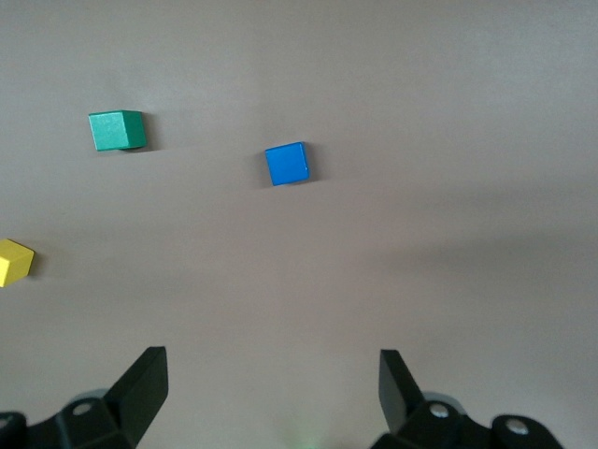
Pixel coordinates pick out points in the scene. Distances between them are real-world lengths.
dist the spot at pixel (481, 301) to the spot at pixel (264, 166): 15.7 inches.
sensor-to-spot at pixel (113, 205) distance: 22.1 inches.
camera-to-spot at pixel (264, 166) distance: 20.9 inches.
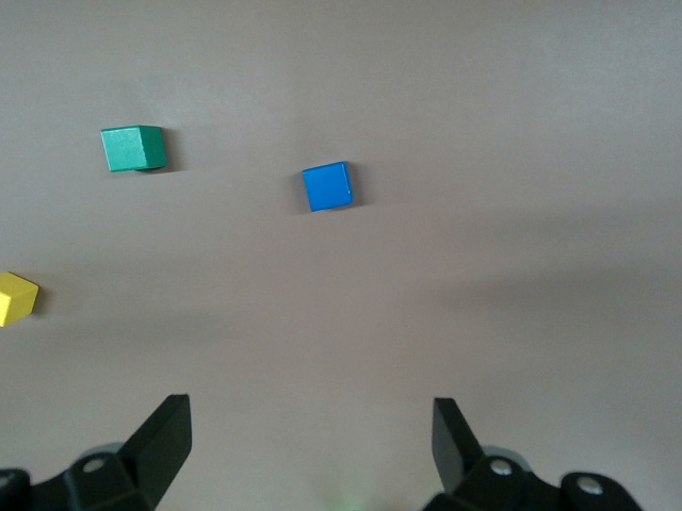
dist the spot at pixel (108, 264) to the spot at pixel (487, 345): 21.4 inches.
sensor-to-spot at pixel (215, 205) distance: 21.4 inches.
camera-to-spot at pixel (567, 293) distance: 21.5 inches.
